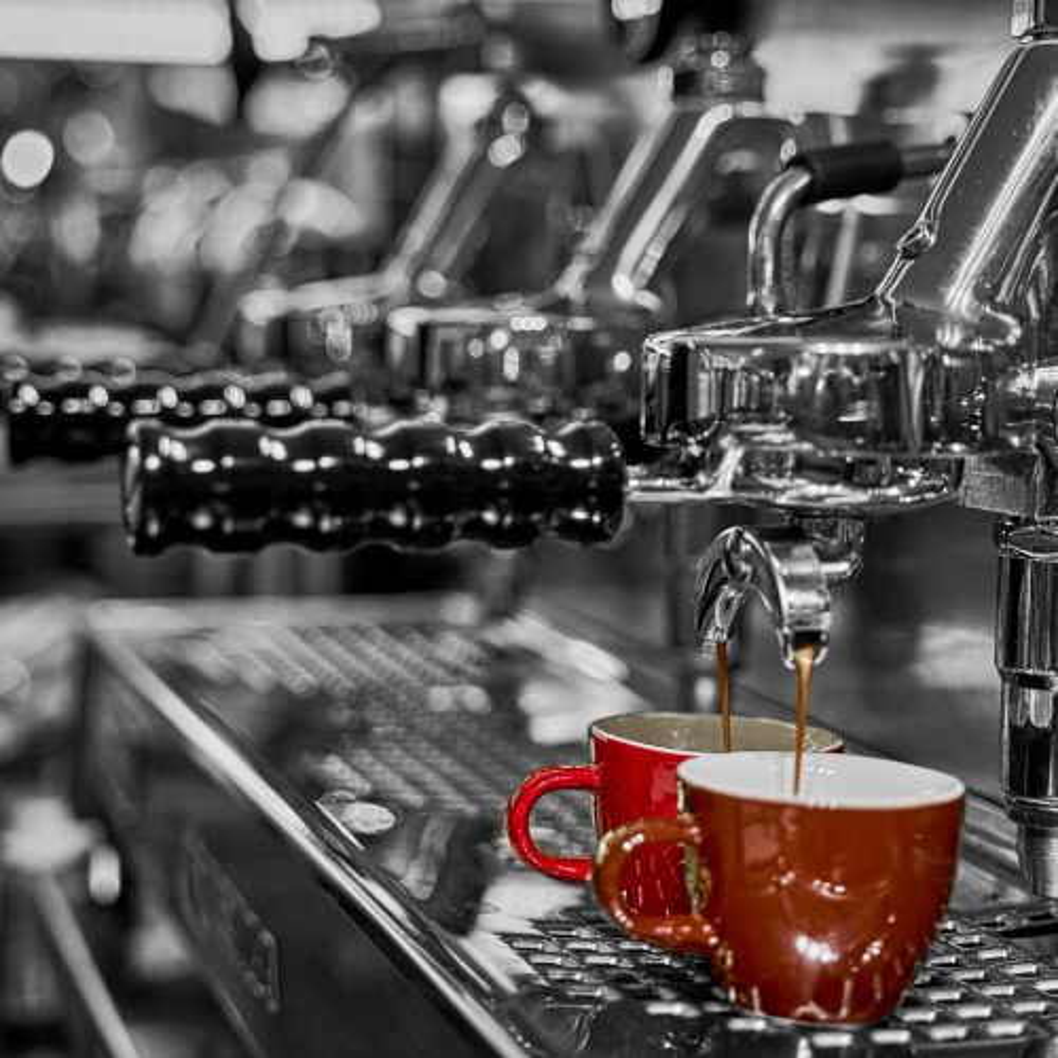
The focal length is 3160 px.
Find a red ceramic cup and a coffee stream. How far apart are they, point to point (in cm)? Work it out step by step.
Red ceramic cup: at (800, 877), depth ≈ 67.7 cm
Coffee stream: at (803, 703), depth ≈ 69.9 cm
Offset in the image plane ≈ 3.6 cm
Depth offset = 69.9 − 67.7 = 2.2 cm
Straight-line distance = √(offset in the image plane² + depth offset²) = √(3.6² + 2.2²) = 4.2 cm
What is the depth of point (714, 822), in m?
0.688
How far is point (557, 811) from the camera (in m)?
0.931
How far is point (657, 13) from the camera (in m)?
1.060
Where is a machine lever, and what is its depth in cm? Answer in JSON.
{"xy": [369, 485], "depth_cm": 80.5}
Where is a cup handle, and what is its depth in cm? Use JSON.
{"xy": [614, 877], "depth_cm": 69.7}
